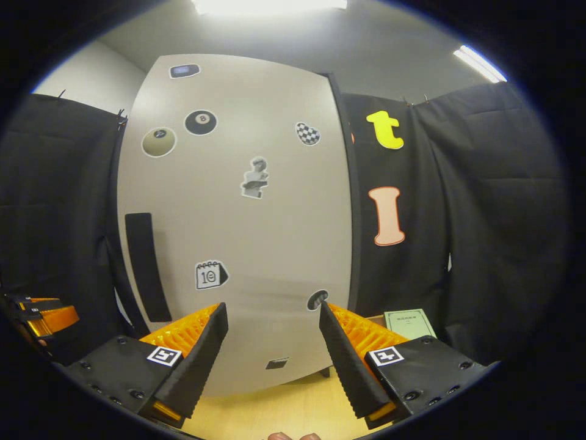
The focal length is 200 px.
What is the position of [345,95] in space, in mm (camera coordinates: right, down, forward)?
(330, -833, 913)

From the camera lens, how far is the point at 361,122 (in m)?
0.898

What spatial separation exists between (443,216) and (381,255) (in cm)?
41.4

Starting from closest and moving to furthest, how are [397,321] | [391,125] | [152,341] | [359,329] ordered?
[152,341] → [359,329] → [397,321] → [391,125]

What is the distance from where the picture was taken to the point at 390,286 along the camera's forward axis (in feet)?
2.790

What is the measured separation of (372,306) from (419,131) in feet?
3.765

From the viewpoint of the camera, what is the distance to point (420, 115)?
87.9 centimetres

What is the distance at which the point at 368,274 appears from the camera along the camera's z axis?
84.6 cm

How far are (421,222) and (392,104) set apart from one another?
852 millimetres

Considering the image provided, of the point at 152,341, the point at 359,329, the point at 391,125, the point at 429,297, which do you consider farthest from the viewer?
the point at 391,125

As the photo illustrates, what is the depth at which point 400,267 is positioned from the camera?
2.807 feet

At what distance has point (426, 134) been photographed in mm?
866

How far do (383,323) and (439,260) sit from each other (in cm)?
48.7

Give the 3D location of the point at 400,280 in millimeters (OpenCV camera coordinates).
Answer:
(559, 343, 854)

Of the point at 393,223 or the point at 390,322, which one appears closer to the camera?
the point at 390,322

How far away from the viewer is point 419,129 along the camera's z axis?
892 mm

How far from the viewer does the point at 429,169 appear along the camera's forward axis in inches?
33.68

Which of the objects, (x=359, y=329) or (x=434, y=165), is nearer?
(x=359, y=329)

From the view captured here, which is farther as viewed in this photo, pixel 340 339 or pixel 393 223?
pixel 393 223

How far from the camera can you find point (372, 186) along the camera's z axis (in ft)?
2.851

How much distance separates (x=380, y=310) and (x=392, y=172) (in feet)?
2.613

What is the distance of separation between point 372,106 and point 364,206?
2.342ft

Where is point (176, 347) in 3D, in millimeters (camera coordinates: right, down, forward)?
(-58, 75, 67)
